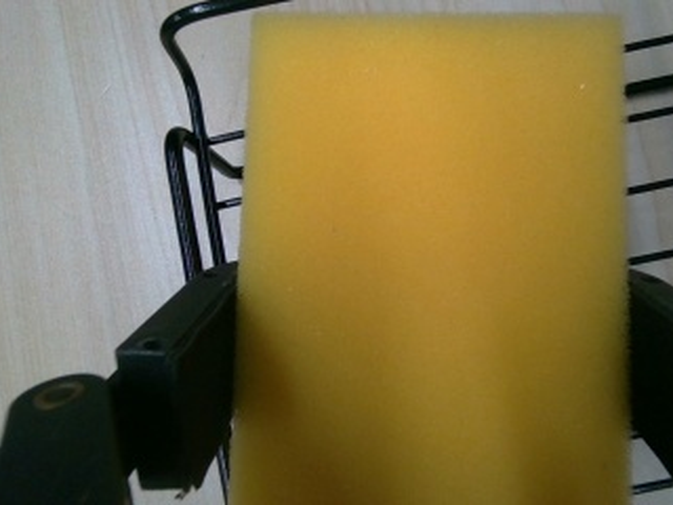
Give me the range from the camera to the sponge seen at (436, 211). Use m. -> 0.072 meters.
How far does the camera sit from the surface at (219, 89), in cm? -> 15.9 centimeters.
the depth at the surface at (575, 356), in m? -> 0.073 meters.
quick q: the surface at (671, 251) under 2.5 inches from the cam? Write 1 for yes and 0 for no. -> 0
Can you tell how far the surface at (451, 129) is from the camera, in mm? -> 71 millimeters.
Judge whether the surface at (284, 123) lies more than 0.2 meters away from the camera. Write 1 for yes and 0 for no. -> 0
